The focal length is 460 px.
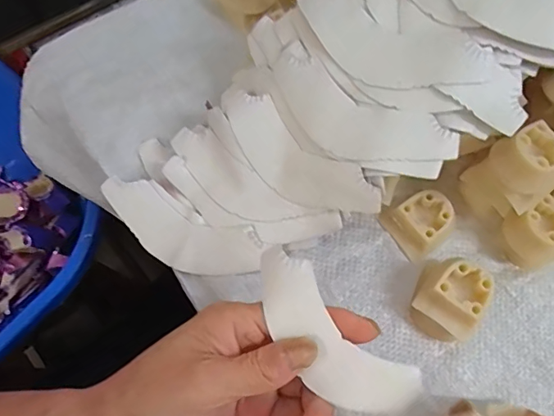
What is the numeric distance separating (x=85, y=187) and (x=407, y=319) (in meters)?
0.246

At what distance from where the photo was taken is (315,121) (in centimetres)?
27.0

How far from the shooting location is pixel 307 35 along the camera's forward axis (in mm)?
276

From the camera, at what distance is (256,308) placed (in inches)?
8.90

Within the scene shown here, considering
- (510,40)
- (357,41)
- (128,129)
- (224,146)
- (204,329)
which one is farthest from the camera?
(128,129)

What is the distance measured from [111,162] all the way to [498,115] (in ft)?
0.788

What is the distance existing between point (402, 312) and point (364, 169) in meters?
0.097

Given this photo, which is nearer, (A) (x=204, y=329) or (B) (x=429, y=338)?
(A) (x=204, y=329)

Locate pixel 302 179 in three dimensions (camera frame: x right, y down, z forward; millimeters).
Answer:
(16, -16, 274)

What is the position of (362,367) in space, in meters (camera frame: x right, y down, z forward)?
(0.041, 0.077, 0.214)

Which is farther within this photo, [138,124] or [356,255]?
[138,124]

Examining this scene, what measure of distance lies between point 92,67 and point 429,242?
26.8cm

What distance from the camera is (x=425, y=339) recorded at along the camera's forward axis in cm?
27.4

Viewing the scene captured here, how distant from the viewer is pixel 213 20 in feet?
1.176

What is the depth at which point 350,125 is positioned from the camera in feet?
0.848

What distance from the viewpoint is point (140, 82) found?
0.345 metres

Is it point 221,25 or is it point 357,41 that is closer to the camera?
point 357,41

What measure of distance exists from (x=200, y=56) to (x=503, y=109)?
0.220m

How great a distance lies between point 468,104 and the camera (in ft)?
0.788

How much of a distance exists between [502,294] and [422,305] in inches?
2.40

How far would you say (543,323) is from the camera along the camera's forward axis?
27.3cm

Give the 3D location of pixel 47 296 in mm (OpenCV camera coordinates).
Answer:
(-183, 72, 384)

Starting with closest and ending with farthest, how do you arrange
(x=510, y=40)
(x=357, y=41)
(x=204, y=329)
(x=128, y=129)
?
(x=204, y=329), (x=510, y=40), (x=357, y=41), (x=128, y=129)
